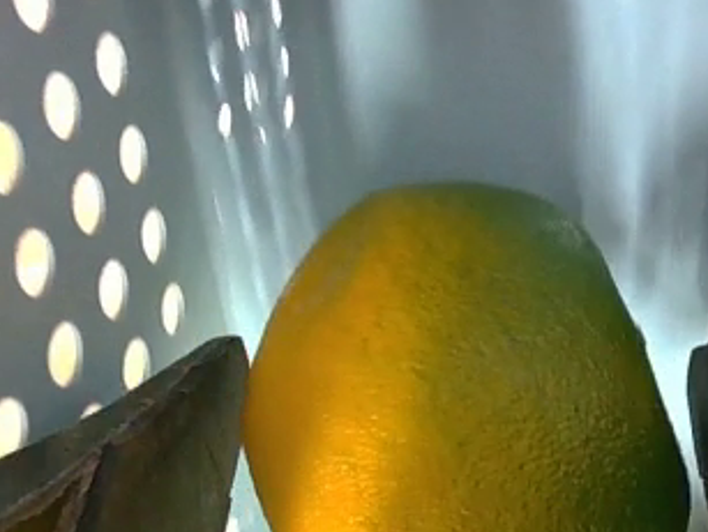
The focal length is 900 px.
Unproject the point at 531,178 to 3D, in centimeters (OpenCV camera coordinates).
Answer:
(3.2, -1.6, 16.0)

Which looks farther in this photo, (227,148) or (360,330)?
(227,148)

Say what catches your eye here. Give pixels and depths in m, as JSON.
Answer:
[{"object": "yellow-green fruit", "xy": [453, 468], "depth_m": 0.118}]

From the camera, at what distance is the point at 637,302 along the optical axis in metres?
0.17

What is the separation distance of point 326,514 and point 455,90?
7.3 centimetres

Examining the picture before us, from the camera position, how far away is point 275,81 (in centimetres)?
15.7

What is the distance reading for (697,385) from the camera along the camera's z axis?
13.7 centimetres

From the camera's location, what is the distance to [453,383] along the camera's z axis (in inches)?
4.74

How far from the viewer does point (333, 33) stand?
15.1 centimetres

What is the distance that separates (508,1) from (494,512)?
80 mm

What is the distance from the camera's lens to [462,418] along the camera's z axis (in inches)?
4.69

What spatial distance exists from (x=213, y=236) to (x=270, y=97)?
0.091 ft

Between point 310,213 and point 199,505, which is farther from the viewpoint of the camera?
point 310,213

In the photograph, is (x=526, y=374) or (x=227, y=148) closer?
(x=526, y=374)

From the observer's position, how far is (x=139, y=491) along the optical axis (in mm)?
106

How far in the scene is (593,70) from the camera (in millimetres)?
147

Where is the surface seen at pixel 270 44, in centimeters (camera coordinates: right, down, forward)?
(-1.4, -3.7, 15.4)
